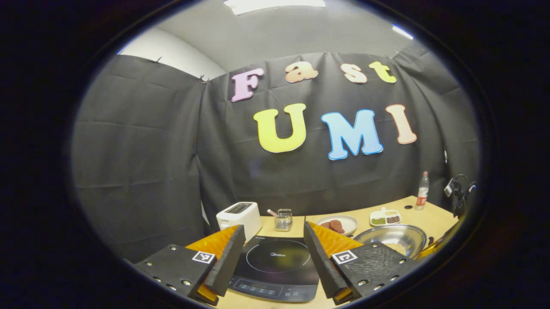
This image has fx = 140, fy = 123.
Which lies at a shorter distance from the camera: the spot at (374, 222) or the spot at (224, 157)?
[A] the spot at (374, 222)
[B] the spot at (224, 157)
[A]
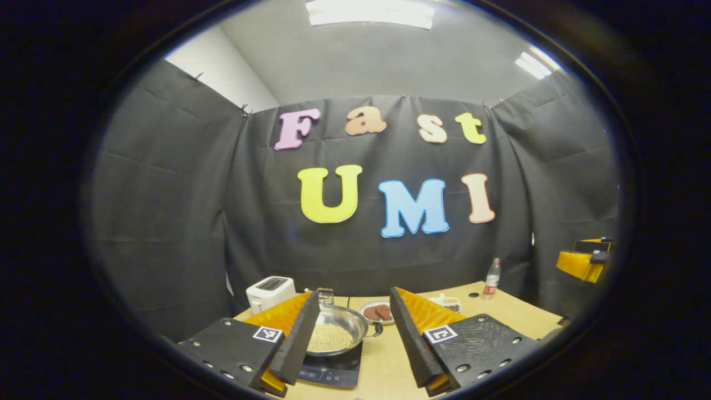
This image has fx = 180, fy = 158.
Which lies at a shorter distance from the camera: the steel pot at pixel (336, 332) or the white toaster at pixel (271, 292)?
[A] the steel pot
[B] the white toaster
[A]
